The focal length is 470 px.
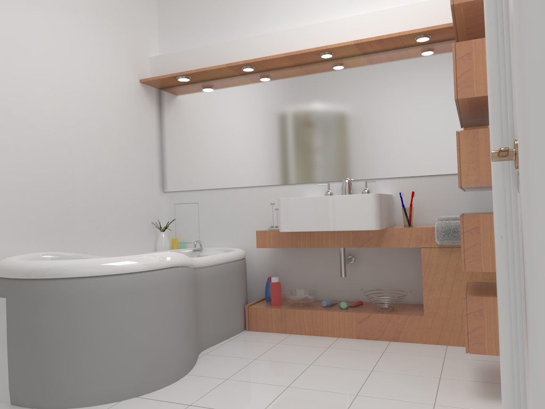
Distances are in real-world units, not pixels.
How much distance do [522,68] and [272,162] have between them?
10.7 ft

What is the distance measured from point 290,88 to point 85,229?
5.90ft

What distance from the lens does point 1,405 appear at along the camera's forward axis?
85.5 inches

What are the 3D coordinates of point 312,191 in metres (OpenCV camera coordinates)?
(0.30, -0.09, 3.53)

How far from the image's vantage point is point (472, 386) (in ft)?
7.14

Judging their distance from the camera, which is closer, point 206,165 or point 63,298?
point 63,298

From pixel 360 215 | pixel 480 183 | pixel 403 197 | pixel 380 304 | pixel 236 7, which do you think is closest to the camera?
pixel 480 183

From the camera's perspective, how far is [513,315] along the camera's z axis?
1144 mm

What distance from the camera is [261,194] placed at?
369 centimetres

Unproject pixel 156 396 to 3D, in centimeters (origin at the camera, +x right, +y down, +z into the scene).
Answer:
(-54, 90, 220)

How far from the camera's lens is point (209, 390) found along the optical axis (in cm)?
226

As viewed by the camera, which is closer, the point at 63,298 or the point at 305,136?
the point at 63,298

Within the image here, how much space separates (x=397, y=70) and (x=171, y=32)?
1959 millimetres

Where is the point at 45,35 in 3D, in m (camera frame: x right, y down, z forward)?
(-1.44, -1.07, 3.00)

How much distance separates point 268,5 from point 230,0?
351 mm

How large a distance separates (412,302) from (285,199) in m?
1.15

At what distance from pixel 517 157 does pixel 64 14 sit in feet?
10.1

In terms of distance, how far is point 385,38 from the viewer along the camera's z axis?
3.04 meters

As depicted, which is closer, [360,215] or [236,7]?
[360,215]

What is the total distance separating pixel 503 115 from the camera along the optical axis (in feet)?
3.78

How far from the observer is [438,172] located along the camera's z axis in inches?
124

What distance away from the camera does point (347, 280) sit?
135 inches

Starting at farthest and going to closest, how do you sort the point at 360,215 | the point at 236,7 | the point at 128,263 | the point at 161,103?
1. the point at 161,103
2. the point at 236,7
3. the point at 360,215
4. the point at 128,263
